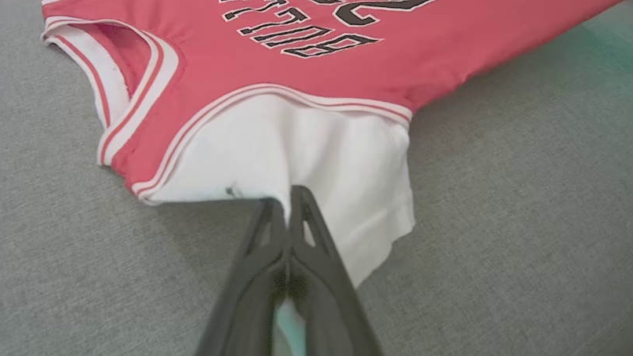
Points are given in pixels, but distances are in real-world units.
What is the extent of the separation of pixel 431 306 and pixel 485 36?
18.7cm

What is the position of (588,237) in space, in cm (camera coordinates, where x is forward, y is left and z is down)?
(24.5, -16.7, 3.7)

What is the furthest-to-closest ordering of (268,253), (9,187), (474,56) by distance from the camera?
(474,56) > (9,187) > (268,253)

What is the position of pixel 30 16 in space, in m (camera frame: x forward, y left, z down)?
(0.313, 0.254, -0.144)

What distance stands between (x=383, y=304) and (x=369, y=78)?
132 mm

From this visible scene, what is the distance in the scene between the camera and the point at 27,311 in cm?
16.7

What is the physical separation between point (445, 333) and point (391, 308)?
0.029 metres

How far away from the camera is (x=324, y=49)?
0.273 m

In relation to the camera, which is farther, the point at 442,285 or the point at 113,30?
the point at 113,30

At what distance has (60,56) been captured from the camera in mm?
273

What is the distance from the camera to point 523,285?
22.1 cm

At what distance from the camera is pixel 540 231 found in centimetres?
23.9

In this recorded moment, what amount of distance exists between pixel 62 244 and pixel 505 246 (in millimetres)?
243

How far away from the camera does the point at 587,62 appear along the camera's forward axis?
0.334 meters

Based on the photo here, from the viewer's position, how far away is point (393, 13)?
31.1cm

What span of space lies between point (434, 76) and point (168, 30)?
202mm

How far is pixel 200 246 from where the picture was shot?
0.198 m

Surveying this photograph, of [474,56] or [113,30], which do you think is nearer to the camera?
[474,56]

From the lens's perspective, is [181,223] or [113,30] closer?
[181,223]

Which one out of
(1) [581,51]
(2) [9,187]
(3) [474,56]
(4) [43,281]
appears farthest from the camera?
(1) [581,51]

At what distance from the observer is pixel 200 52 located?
0.881 feet

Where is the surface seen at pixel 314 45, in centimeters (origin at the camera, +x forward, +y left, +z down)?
(27.8, 0.1, -9.6)

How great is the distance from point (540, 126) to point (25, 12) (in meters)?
0.438
